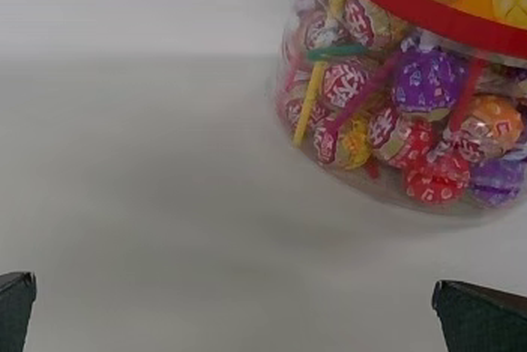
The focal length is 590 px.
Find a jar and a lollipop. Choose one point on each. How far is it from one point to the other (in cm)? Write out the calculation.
Jar: at (464, 30), depth: about 17.7 cm
Lollipop: at (430, 77), depth: about 19.3 cm
Offset in the image plane: about 1.0 cm
Depth offset = 19.3 - 17.7 = 1.6 cm
Distance = sqrt(offset in the image plane^2 + depth offset^2) = sqrt(1.0^2 + 1.6^2) = 1.9 cm
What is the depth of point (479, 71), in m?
0.18
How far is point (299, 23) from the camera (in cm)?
21.8
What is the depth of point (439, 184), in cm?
21.1
